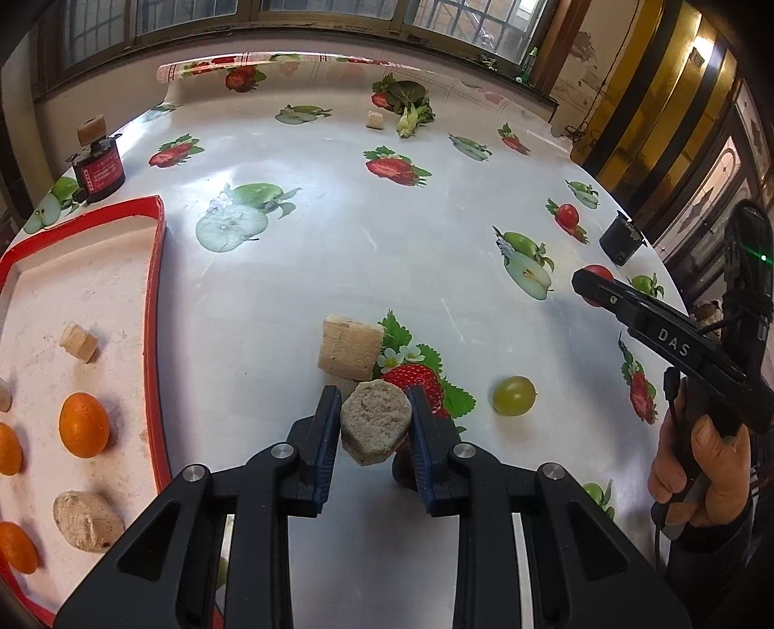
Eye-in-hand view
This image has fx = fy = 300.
Loading items starting from the right side of the image, is the tan chunk at (350,348) loaded before or after the green grape at (514,396)? Answer: after
If the gripper drifted off the green grape at (514,396) and ended up over the tan chunk at (350,348), which way did it drift, left or right? Answer: left
